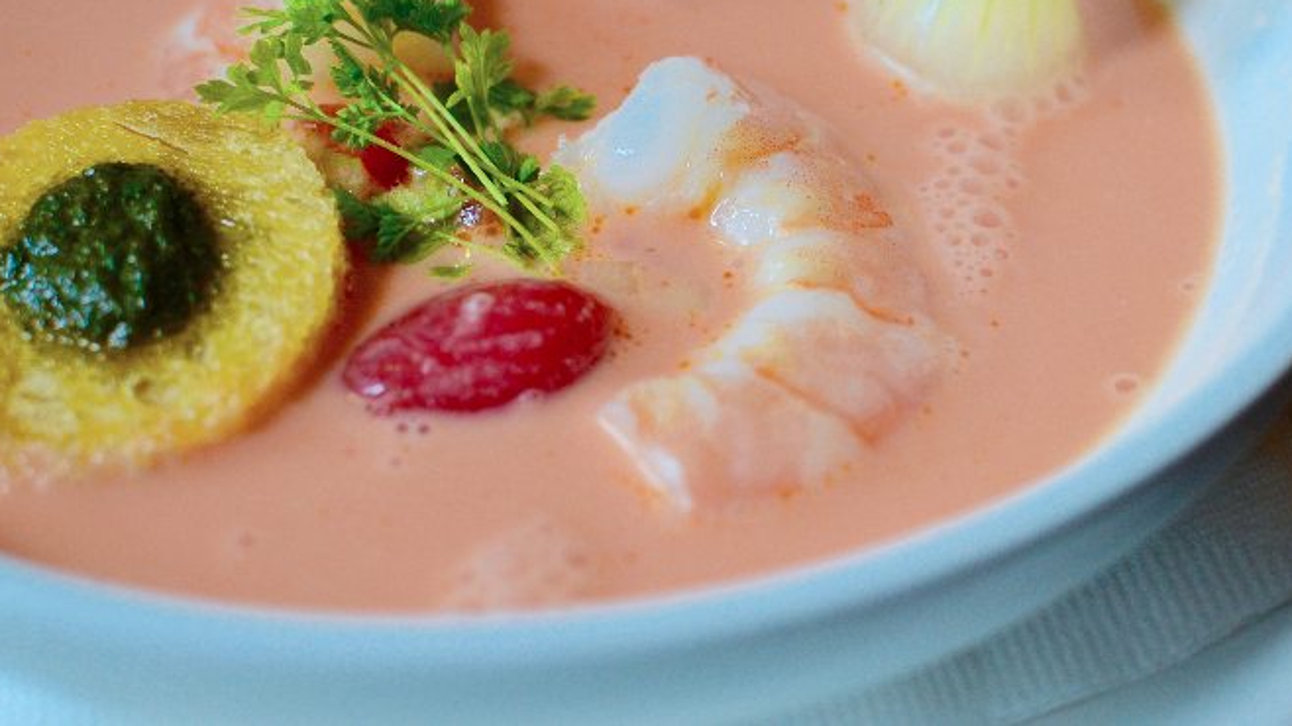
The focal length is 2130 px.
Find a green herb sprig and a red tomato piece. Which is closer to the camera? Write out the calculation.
Green herb sprig: pixel (395, 93), depth ~ 27.4 cm
Red tomato piece: pixel (482, 348), depth ~ 24.2 cm
Compare the depths: 24.2 < 27.4
Closer to the camera: red tomato piece
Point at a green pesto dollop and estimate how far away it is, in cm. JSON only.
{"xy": [110, 259], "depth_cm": 23.5}
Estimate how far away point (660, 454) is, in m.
0.235
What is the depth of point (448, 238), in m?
0.263
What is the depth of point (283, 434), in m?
0.241
